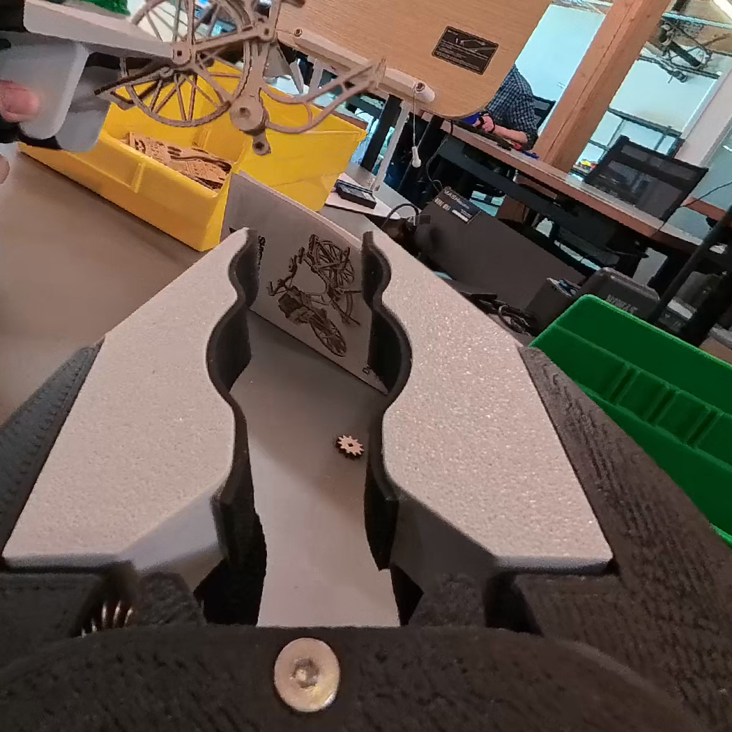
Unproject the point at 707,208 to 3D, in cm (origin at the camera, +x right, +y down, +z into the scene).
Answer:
(90.9, -44.2, 156.8)

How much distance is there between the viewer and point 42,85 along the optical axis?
22.9 centimetres

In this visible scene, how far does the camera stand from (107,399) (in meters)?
0.08

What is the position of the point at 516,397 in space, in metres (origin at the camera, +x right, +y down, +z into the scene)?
(0.022, 0.004, 0.089)

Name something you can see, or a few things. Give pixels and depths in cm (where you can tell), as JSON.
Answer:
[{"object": "small wooden gear", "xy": [349, 445], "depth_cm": 29.0}, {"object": "printed instruction sheet", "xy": [316, 289], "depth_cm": 33.0}, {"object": "model", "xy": [215, 58]}]

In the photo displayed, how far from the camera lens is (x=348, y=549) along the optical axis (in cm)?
24.1

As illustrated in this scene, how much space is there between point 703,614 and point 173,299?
8.9 cm

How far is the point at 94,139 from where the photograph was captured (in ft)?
0.88

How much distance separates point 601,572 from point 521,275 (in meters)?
0.62

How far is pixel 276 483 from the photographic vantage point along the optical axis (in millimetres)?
251

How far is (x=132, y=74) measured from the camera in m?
0.26

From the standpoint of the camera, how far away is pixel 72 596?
2.41 inches

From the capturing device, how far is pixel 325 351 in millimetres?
354
